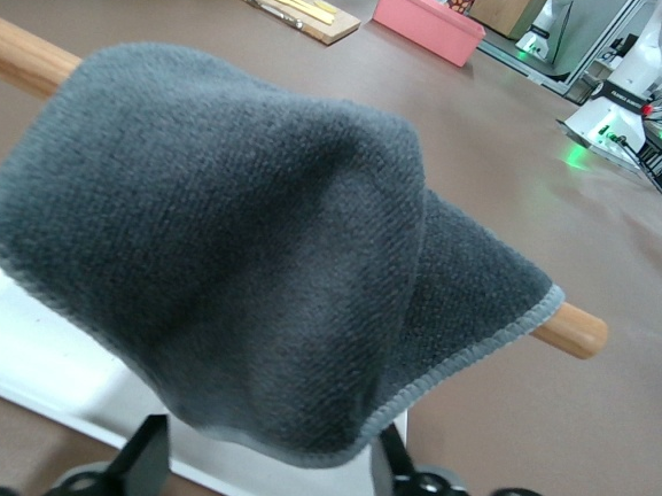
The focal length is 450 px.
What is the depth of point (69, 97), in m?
0.104
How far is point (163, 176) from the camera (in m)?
0.102
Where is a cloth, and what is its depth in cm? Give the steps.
Pixel: (226, 247)
Edge pixels: (66, 81), (432, 386)
Size in pixels = sqrt((432 - 66)**2 + (386 - 81)**2) = 476 px
Real size ~ 12.6 cm
Depth = focal length * real size / size in pixels = 450 * 12.6 / 476 = 11.9 cm
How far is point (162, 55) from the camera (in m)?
0.114
